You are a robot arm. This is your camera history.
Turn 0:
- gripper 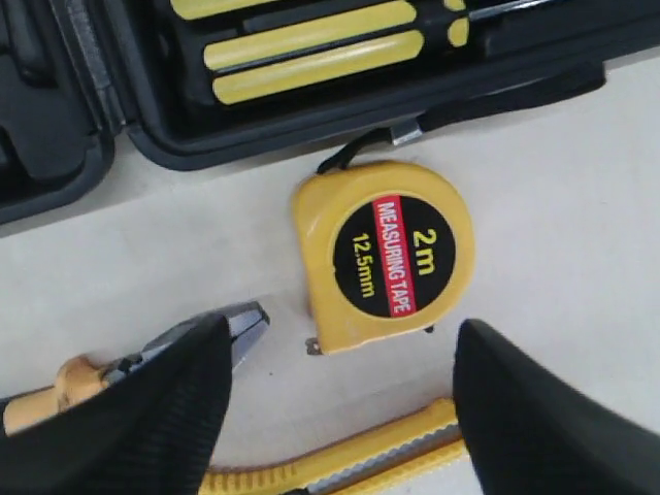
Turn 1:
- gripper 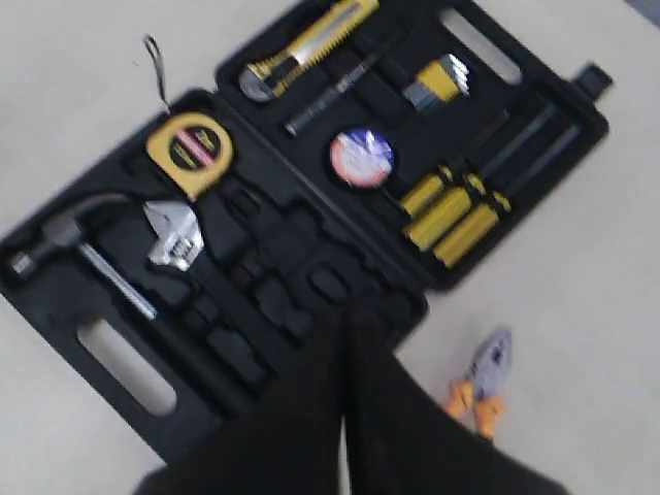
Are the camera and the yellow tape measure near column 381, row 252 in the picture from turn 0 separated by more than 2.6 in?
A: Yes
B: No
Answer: A: Yes
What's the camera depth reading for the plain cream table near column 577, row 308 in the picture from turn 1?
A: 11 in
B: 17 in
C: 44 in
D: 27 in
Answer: B: 17 in
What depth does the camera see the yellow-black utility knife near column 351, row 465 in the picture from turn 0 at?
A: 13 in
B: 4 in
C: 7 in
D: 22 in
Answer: C: 7 in
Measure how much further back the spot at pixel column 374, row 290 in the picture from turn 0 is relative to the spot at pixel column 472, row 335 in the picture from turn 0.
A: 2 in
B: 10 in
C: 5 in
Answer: A: 2 in
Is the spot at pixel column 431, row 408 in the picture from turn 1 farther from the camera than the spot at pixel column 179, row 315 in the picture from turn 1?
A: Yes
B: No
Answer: B: No
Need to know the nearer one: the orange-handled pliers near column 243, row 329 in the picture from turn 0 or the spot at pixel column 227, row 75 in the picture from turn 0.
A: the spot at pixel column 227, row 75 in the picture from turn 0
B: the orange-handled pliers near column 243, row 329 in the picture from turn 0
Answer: A: the spot at pixel column 227, row 75 in the picture from turn 0
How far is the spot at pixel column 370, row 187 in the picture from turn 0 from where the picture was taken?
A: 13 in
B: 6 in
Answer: B: 6 in
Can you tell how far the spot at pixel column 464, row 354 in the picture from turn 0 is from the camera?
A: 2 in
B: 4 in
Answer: B: 4 in
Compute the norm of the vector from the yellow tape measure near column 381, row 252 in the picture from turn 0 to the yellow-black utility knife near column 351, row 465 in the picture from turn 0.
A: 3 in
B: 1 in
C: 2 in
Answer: A: 3 in
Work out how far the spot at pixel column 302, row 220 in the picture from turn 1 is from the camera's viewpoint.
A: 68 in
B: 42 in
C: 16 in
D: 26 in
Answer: C: 16 in
